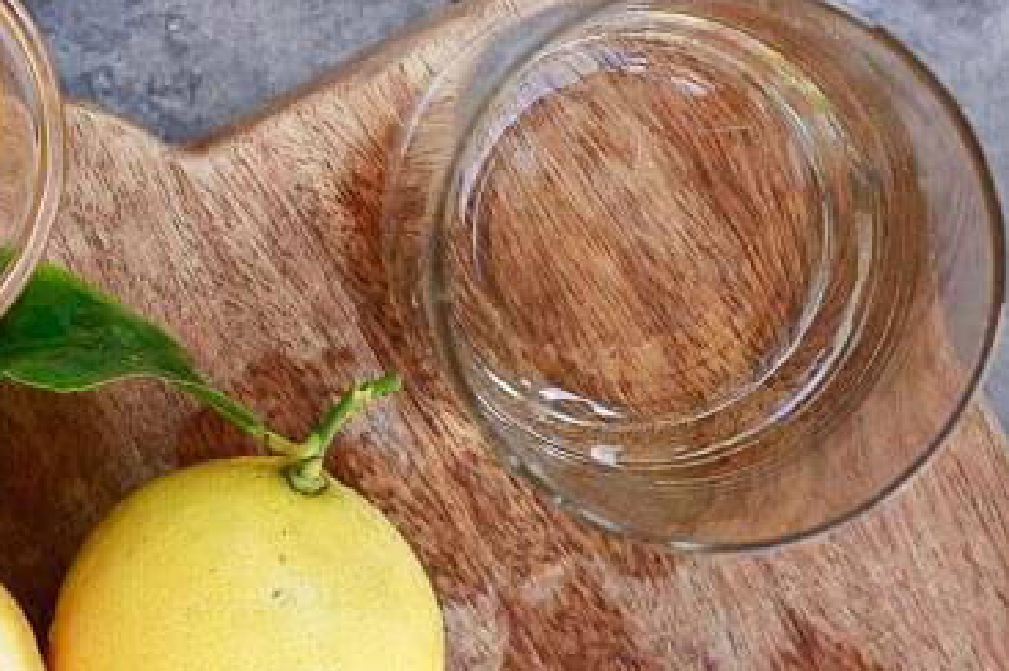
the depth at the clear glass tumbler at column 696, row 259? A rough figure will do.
Maybe 54 cm.

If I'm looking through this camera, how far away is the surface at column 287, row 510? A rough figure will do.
Roughly 50 cm from the viewpoint.

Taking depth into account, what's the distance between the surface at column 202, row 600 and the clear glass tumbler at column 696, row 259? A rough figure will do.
I'd say 11 cm.

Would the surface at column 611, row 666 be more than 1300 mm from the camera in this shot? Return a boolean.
False

